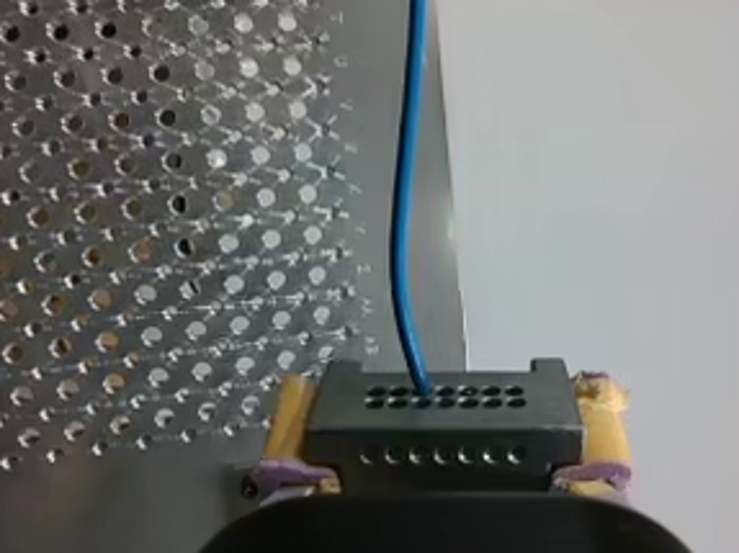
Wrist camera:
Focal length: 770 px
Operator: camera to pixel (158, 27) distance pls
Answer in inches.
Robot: approximately 14.5 inches
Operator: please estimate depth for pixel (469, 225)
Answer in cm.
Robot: approximately 40.2 centimeters
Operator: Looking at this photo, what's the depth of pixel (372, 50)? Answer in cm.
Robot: approximately 38.3 centimeters
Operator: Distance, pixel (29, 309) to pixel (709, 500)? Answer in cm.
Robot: approximately 38.4 centimeters
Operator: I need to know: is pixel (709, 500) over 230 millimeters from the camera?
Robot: yes
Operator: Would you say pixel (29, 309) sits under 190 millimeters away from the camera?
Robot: no
